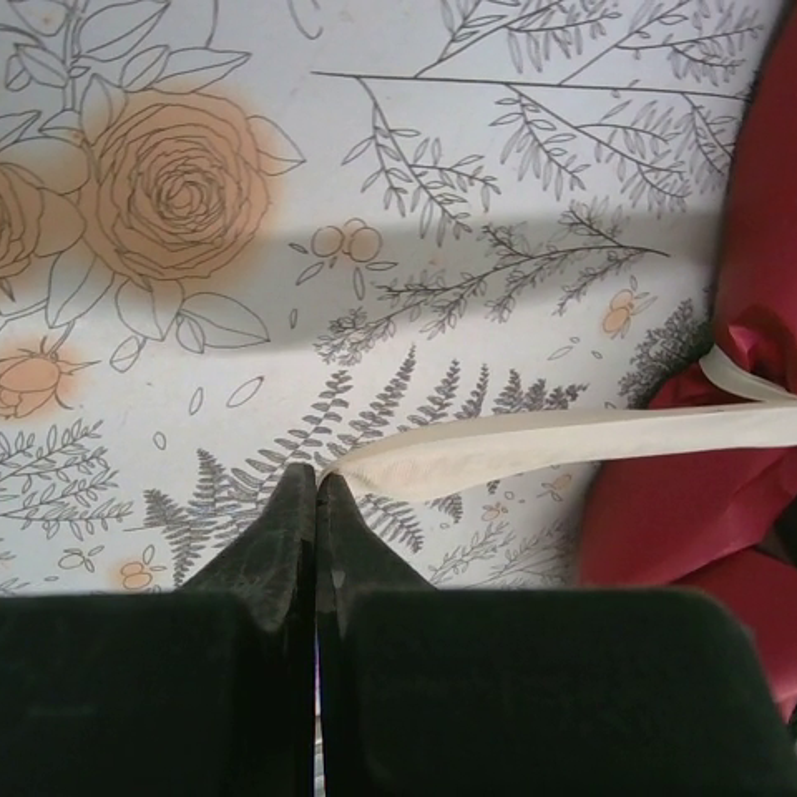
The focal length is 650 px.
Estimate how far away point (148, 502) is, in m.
0.188
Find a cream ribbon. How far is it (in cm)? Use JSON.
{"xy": [425, 464], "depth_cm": 15.8}
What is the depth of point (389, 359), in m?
0.190
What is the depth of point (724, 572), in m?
0.221
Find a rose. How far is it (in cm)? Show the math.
Position in the image: (175, 203)
Endpoints: (163, 94), (181, 275)
Span in pixels = √((181 − 163)² + (275 − 94)²) = 182 px
Real span ≈ 3.9 cm
Depth = focal length × real span ÷ span in pixels = 650 × 3.9 ÷ 182 = 13.9 cm
